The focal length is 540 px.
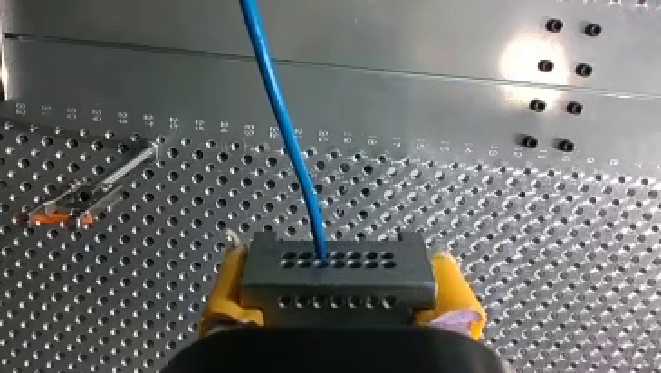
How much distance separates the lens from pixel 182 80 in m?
0.428

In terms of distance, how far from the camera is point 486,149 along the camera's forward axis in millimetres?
446

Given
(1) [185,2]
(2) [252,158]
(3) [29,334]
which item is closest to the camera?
(1) [185,2]

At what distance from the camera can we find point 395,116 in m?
0.437

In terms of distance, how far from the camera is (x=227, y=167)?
44.9 centimetres

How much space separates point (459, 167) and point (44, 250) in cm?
35.9

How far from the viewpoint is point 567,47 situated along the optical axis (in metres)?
0.423

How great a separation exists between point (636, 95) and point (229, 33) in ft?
1.059

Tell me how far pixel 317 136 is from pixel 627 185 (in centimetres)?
26.1

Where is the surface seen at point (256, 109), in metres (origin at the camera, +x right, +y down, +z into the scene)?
(-0.059, -0.061, 0.435)

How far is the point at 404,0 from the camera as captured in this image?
1.350 feet

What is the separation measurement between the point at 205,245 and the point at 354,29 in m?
0.218

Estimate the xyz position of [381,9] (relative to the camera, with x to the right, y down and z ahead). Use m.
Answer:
(0.038, -0.133, 0.413)

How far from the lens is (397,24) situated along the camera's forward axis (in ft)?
1.366

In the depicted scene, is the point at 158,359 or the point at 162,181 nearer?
the point at 162,181

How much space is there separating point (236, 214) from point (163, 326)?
0.127 metres

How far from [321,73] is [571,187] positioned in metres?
0.228

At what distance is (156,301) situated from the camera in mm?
484

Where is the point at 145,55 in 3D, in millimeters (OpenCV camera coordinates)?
(-142, -101, 422)

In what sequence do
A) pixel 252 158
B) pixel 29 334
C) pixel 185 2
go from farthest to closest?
pixel 29 334
pixel 252 158
pixel 185 2

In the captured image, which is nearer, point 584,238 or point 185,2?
point 185,2

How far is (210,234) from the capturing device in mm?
469
